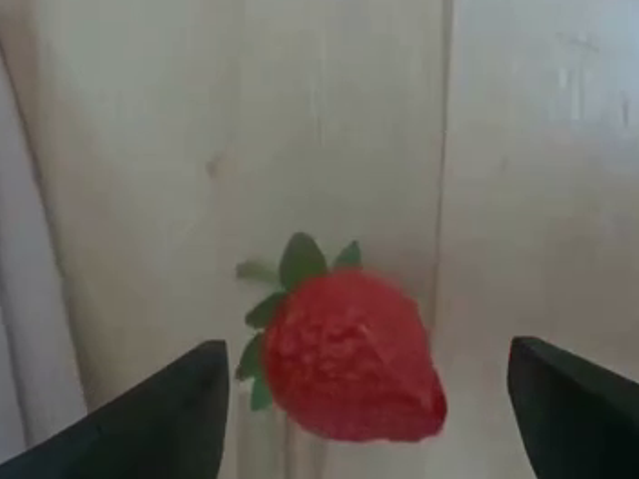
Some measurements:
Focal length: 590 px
horizontal and vertical gripper correction for the red toy strawberry: left 0.5 centimeters / up 0.7 centimeters
